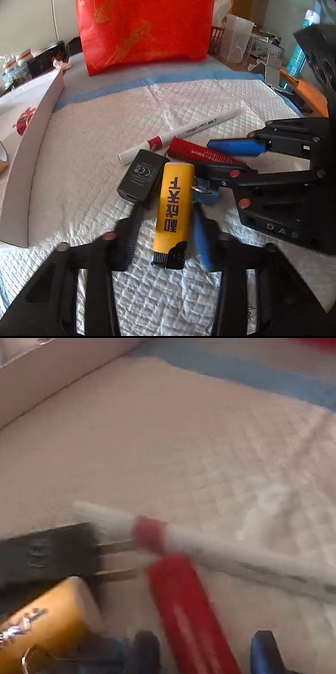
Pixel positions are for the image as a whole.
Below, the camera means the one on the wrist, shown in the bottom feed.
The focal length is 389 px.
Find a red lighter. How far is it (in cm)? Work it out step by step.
Position in the image: (208, 669)
Edge pixels: (179, 673), (232, 653)
Size in the image = √((232 − 179)² + (673 − 653)²) = 57 px
True size ≈ 1.7 cm
Distance = focal length × true size ÷ size in the image = 389 × 1.7 ÷ 57 = 11.6 cm
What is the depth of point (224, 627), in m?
0.133
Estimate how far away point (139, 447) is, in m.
0.195
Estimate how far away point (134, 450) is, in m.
0.193
